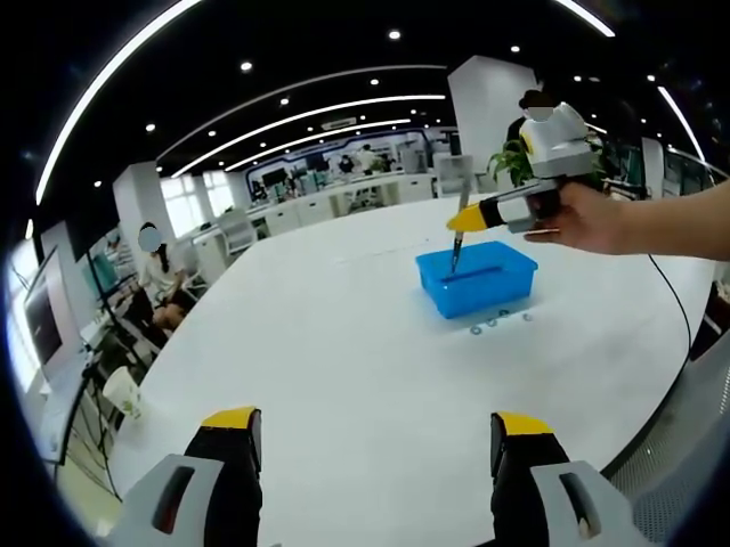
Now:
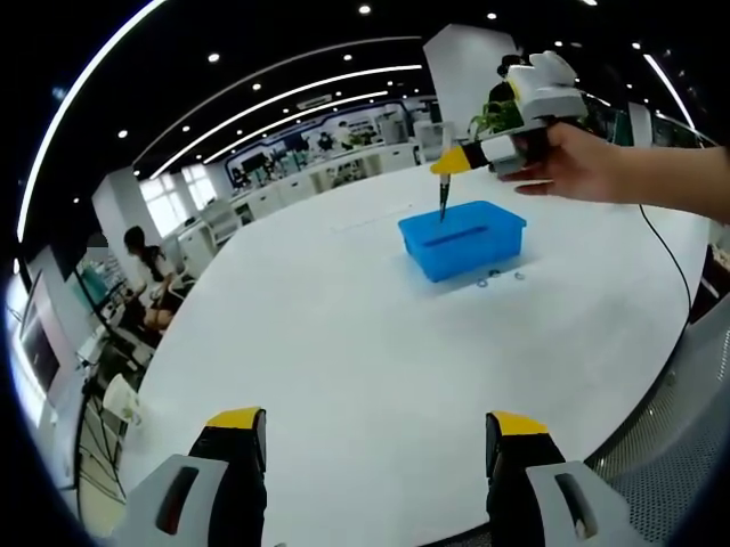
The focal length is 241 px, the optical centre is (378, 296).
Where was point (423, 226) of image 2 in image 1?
[440, 262]
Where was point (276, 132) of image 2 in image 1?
[299, 149]
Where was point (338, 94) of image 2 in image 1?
[362, 117]
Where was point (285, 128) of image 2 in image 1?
[308, 146]
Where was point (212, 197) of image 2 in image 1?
[230, 206]
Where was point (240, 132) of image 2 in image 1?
[263, 145]
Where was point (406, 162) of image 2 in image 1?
[424, 193]
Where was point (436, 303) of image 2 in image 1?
[446, 339]
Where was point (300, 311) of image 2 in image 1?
[314, 334]
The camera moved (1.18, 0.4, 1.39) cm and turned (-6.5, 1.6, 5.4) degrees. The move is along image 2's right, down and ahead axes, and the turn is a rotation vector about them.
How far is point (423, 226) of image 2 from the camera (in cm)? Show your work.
Match in image 1: (440, 262)
Lens distortion: small
With the camera's turn undone = (440, 262) rotated by (6.5, -1.6, -5.4) degrees = (429, 228)
Parallax in x = 429 - 423 = 6 px, too small to triangulate
Estimated depth: about 37.6 cm
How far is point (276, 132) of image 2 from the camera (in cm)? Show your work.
Match in image 1: (299, 149)
Lens distortion: too large to triangulate
Estimated depth: about 425.1 cm
